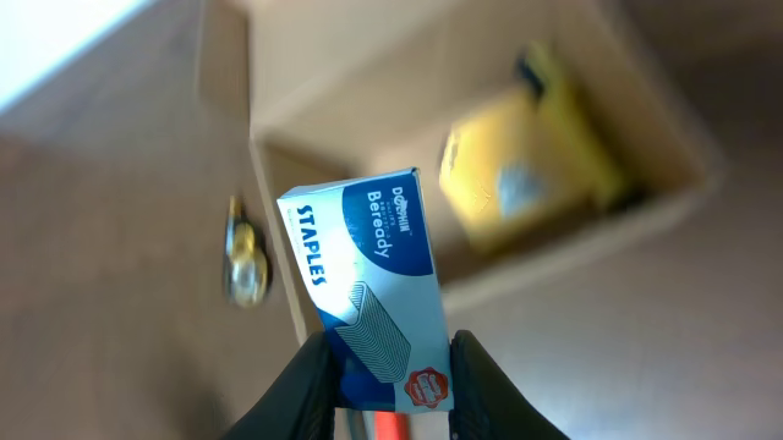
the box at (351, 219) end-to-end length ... 5.0 cm.
